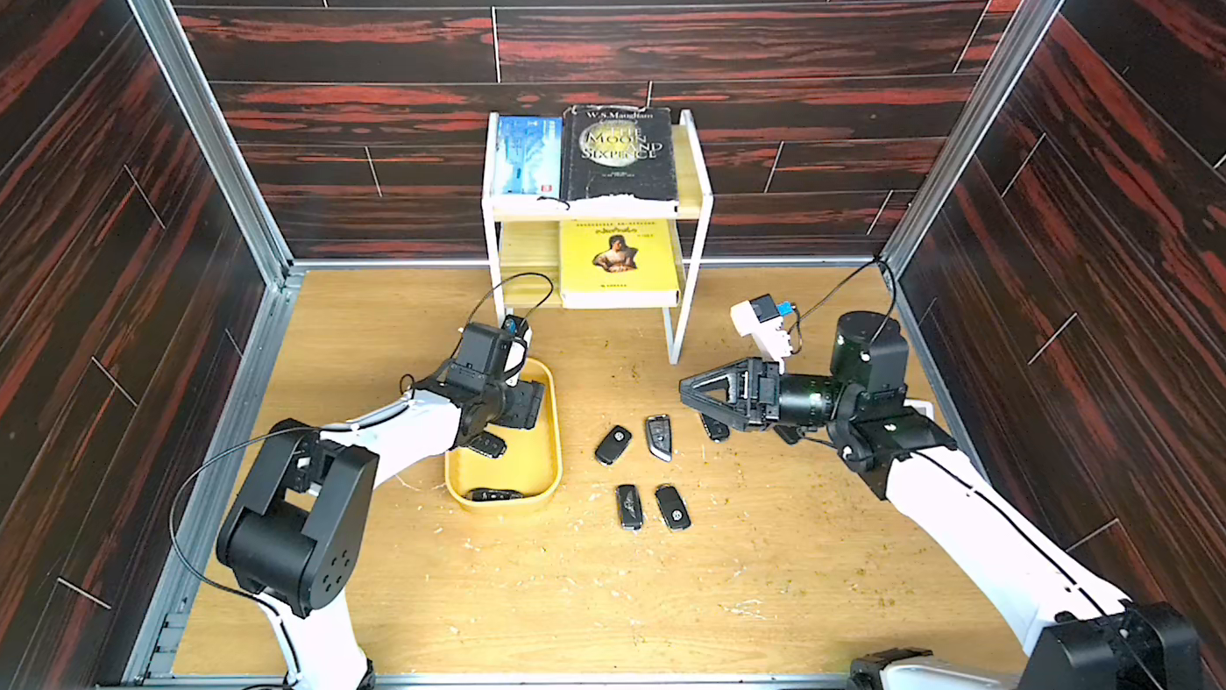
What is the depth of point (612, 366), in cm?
108.8
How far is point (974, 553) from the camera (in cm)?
50.5
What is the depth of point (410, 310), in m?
1.171
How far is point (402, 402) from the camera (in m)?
0.653
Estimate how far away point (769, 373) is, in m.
0.663
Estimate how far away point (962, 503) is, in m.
0.523
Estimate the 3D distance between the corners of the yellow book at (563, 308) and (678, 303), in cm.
16.9
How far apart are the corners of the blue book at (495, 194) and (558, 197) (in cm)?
8.3
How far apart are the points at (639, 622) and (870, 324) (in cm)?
47.7
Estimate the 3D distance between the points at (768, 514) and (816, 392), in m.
0.325
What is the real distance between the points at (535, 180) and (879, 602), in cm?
71.9
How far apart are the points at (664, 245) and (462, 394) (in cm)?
43.1
